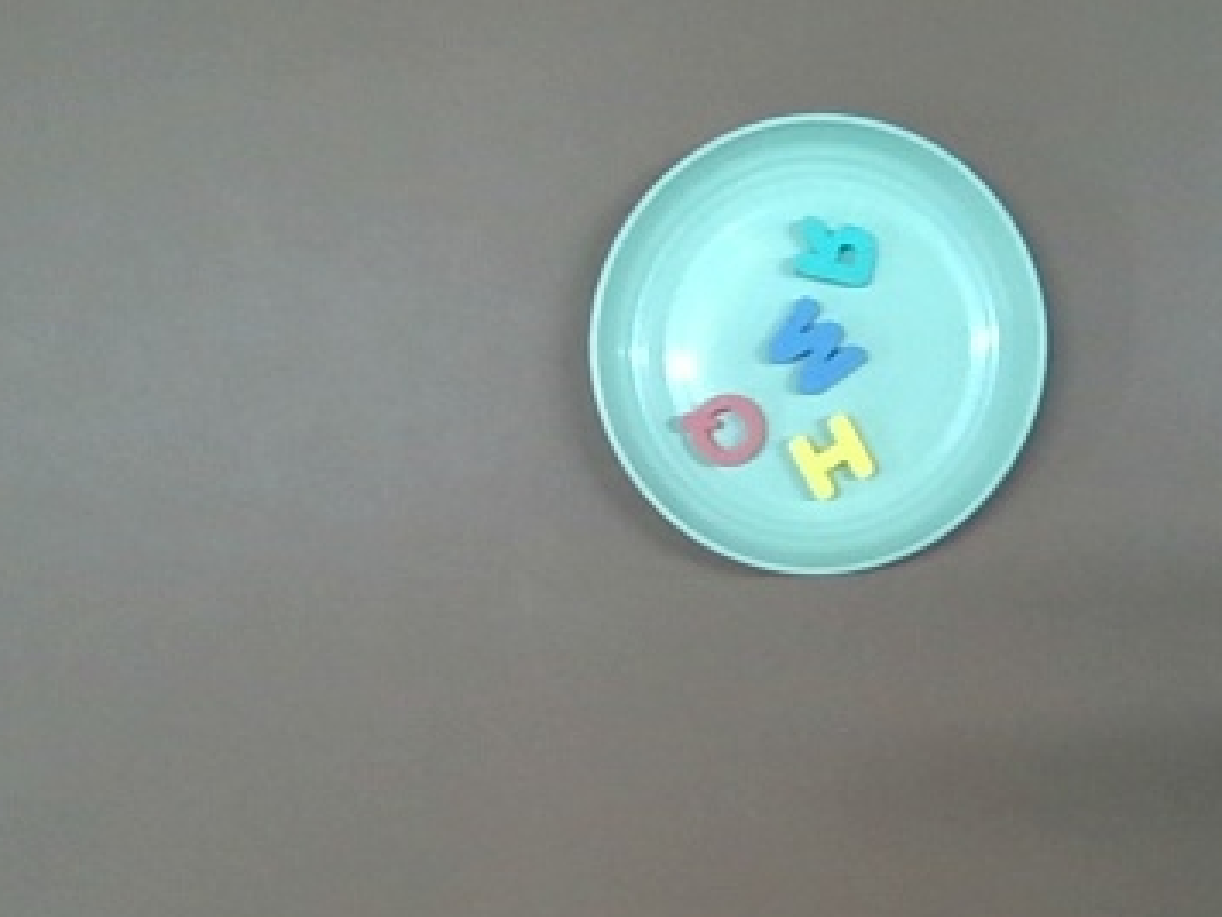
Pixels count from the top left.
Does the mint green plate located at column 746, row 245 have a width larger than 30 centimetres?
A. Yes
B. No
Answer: B
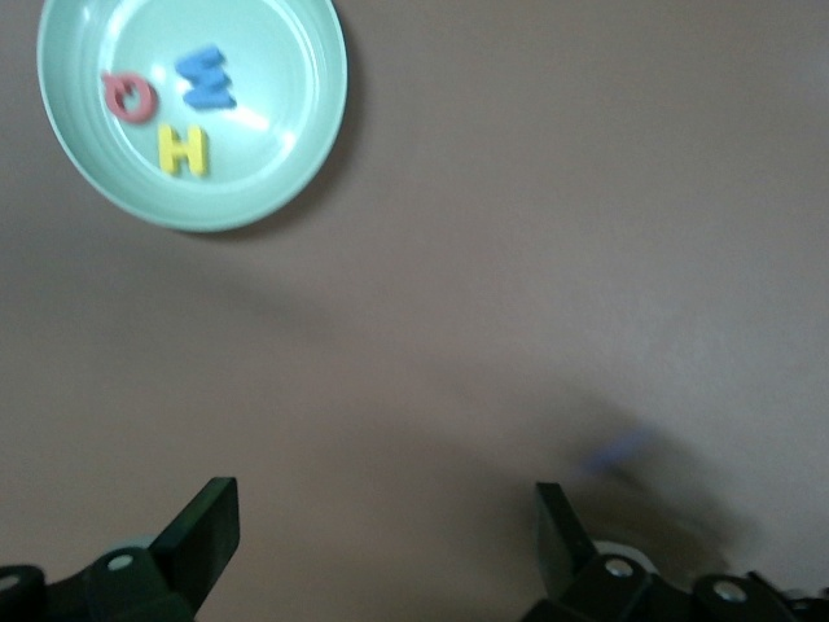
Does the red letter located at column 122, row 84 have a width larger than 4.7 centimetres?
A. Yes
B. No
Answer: B
